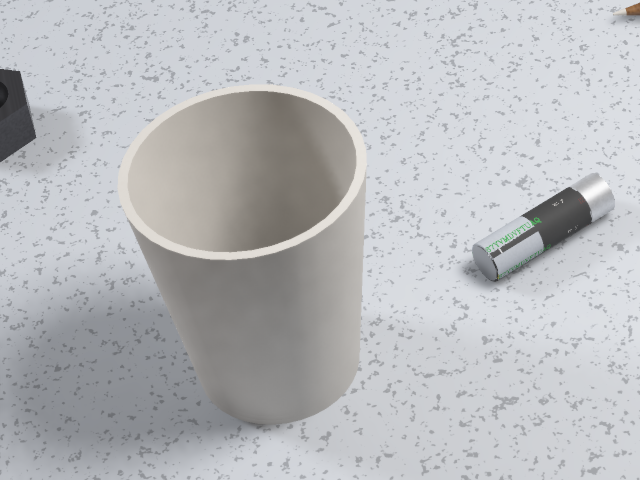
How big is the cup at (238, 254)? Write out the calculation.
True size ≈ 10.5 cm
Opposite edges: (233, 416), (245, 85)
Size in pixels = sqrt((245 - 233)^2 + (416 - 85)^2) = 331 px
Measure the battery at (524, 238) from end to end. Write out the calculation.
True size ≈ 5.1 cm
Opposite edges: (478, 267), (608, 187)
Size in pixels = sqrt((608 - 478)^2 + (267 - 187)^2) = 153 px
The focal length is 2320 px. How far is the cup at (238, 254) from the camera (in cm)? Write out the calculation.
Depth = focal length * true size / size in pixels = 2320 * 10.5 / 331 = 73.6 cm
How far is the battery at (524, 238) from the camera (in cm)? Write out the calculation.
Depth = focal length * true size / size in pixels = 2320 * 5.1 / 153 = 77.3 cm
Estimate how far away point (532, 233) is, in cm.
75.8
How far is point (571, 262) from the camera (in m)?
0.764
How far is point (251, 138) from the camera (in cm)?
72.2
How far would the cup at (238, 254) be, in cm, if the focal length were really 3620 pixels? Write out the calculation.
Depth = focal length * true size / size in pixels = 3620 * 10.5 / 331 = 114.8 cm
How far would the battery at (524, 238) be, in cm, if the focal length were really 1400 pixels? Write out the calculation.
Depth = focal length * true size / size in pixels = 1400 * 5.1 / 153 = 46.7 cm
